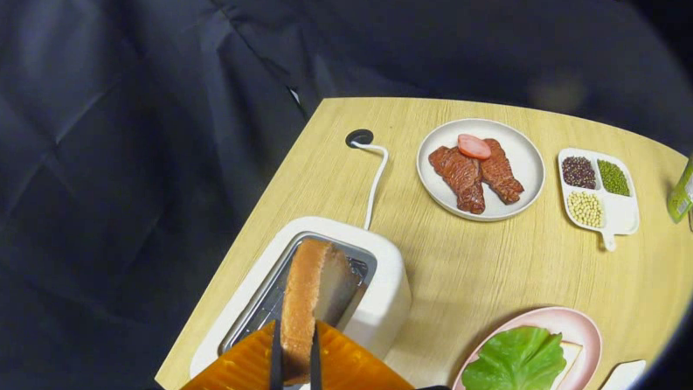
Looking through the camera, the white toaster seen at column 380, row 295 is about 19.4 centimeters away.
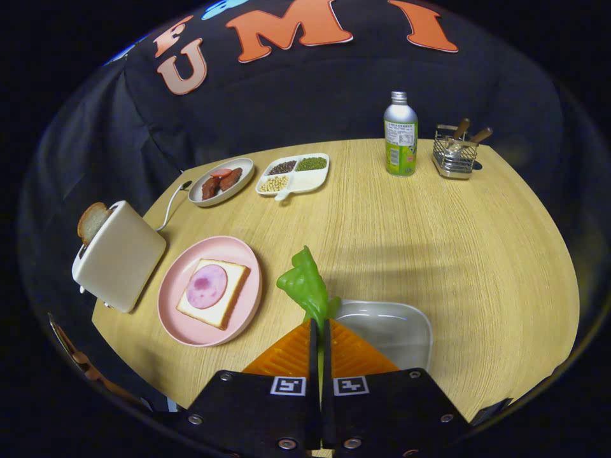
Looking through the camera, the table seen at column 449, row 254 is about 24.0 centimeters away.
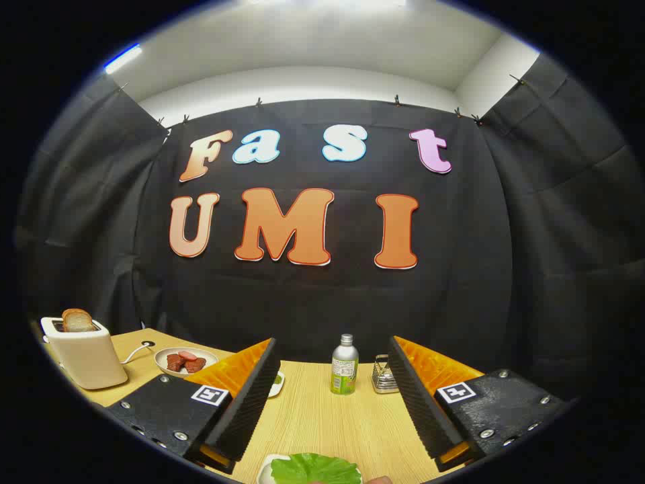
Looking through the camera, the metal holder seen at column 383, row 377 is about 43.8 centimeters away.
